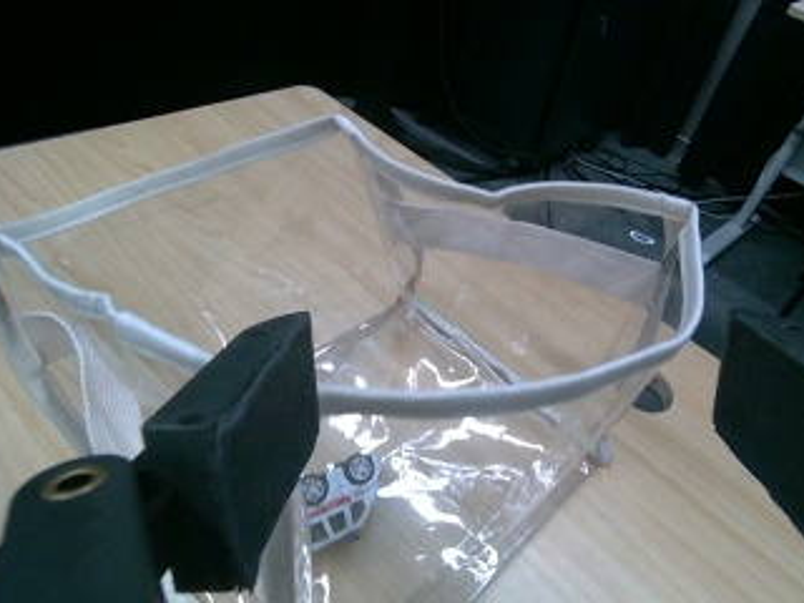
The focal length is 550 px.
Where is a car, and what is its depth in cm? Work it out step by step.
Position in the image: (337, 491)
Opposite edges: (332, 466), (356, 538)
Size in pixels = √((356 - 332)² + (538 - 466)²) = 76 px
Actual size ≈ 4.0 cm
Depth = focal length · actual size / size in pixels = 550 · 4.0 / 76 = 28.9 cm
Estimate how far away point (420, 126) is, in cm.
181.2
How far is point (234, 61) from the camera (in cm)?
145.0
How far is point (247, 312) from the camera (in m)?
0.409
